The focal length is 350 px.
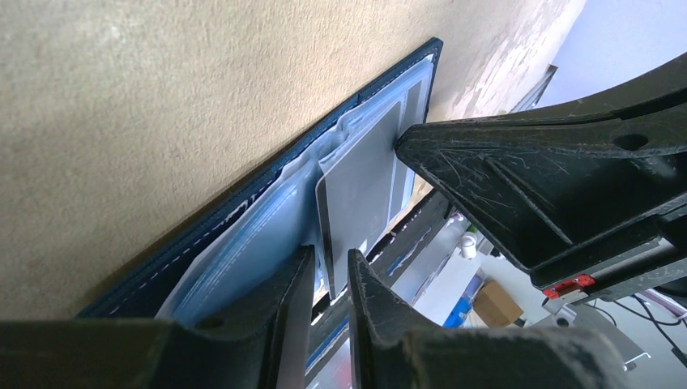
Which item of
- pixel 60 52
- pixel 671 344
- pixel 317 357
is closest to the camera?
pixel 60 52

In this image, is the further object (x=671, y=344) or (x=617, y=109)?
(x=671, y=344)

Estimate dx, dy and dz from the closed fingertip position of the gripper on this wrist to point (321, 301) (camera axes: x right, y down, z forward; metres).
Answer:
(-0.010, 0.042, 0.076)

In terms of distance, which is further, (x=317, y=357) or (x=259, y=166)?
(x=317, y=357)

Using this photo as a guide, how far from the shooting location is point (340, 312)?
26.4cm

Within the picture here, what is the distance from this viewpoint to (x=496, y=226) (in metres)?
0.156

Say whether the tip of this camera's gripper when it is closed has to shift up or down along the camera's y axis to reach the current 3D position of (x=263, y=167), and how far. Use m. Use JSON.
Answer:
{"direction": "up", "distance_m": 0.033}

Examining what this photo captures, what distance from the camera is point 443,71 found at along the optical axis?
18.0 cm

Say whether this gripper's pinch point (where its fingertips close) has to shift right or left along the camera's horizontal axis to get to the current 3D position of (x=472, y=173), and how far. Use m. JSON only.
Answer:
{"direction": "right", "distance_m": 0.060}

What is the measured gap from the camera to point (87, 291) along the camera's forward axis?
0.245ft

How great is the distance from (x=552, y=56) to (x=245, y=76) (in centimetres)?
59.7

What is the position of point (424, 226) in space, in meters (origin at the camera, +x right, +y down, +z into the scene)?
(0.080, 0.030, 0.366)

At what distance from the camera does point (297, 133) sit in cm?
10.6

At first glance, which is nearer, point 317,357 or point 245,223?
point 245,223

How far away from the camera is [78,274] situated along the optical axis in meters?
0.071

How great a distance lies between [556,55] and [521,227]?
591mm

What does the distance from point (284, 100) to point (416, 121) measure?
0.292 ft

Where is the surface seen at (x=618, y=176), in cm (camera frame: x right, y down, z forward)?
(10.2, -0.8, 13.0)

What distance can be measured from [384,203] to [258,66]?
0.117m

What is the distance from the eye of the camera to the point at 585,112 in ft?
0.443

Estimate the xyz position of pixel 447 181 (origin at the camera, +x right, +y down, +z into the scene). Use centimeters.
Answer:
(4.3, -0.7, 15.1)

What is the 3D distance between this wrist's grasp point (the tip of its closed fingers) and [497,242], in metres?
0.074

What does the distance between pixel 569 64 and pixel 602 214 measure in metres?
0.595

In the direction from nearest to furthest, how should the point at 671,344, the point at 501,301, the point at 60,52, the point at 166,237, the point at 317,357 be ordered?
the point at 60,52, the point at 166,237, the point at 317,357, the point at 671,344, the point at 501,301

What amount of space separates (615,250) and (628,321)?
79.2 centimetres

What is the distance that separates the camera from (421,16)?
0.130 metres

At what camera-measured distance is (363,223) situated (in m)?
0.170
